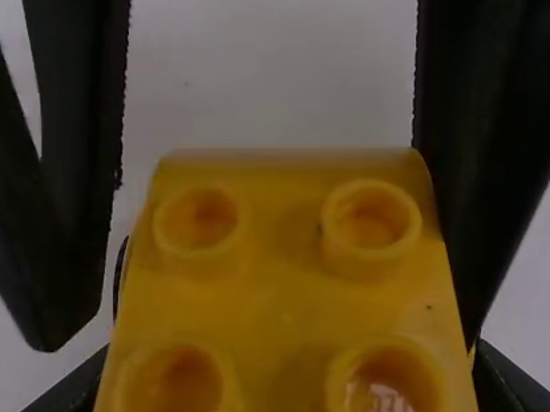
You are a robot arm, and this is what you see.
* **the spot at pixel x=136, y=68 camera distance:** 0.150 meters
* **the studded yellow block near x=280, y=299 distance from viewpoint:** 0.060 meters
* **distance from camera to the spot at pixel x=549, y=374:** 0.100 meters
